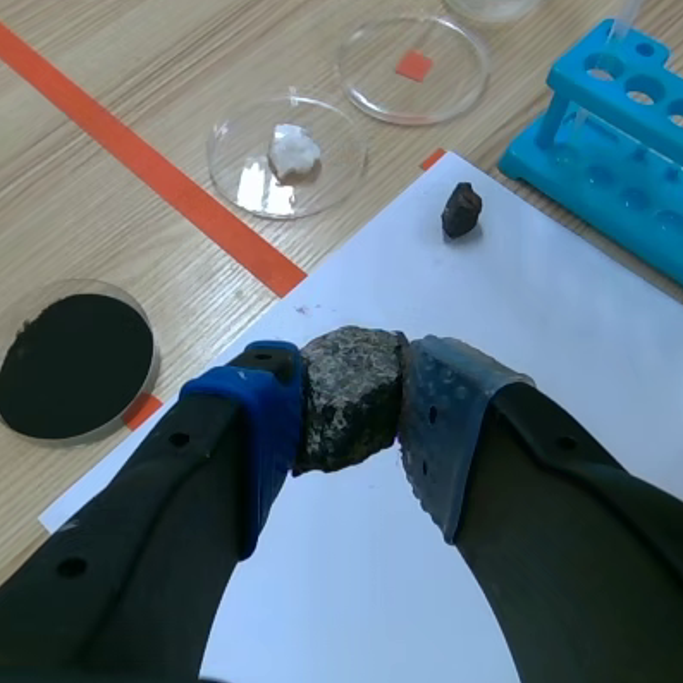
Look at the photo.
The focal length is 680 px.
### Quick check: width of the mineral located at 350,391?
2.0cm.

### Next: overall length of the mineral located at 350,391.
3.0cm.

